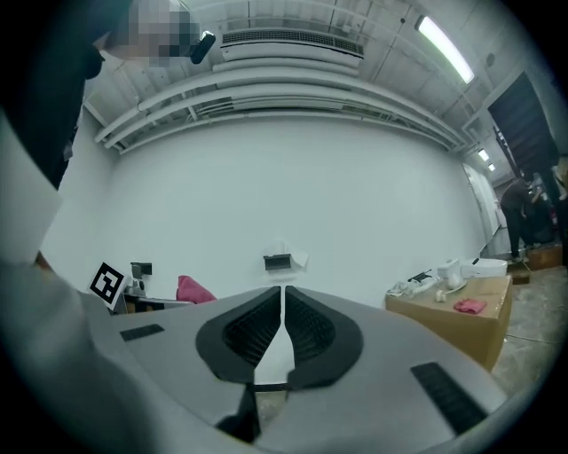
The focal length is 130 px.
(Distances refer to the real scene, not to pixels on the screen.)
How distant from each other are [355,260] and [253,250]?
2.297 feet

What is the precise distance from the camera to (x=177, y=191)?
0.926 meters

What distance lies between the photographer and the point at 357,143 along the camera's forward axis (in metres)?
1.149

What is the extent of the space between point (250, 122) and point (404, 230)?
175.4cm

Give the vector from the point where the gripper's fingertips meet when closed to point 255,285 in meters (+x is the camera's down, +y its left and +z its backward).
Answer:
(0.343, 0.180, -0.687)

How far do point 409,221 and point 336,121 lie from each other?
1.258m

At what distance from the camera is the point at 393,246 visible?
89.2cm

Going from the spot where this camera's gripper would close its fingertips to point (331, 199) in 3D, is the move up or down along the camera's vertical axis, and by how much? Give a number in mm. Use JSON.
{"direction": "up", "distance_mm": 229}

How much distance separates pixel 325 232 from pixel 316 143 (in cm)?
82.1

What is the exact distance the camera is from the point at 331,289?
803mm

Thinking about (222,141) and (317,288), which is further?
(222,141)

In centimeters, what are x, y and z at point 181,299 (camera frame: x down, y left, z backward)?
(13.8, 18.6, -18.7)

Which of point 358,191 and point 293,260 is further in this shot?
point 358,191

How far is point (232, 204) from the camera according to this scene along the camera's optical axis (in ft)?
3.012

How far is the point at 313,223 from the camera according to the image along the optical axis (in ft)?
2.986

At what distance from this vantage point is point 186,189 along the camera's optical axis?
3.065 ft

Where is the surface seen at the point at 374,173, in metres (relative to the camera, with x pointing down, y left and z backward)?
(-0.452, -0.818, -1.061)

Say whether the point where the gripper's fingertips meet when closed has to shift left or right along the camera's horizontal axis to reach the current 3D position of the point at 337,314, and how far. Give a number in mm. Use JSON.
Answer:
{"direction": "right", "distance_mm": 37}

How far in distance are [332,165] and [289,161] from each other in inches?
14.21

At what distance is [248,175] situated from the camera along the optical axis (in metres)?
0.984

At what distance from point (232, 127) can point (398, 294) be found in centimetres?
201.6

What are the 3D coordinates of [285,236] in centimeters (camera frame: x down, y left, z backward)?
(9.1, -0.4, -87.9)

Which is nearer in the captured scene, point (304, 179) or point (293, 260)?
point (293, 260)

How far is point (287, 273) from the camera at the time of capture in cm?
82.2

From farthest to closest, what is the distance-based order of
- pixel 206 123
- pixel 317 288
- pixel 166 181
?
pixel 206 123 > pixel 166 181 > pixel 317 288

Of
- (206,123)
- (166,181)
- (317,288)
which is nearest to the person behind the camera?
(317,288)

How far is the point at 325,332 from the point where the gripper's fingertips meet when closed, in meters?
0.056
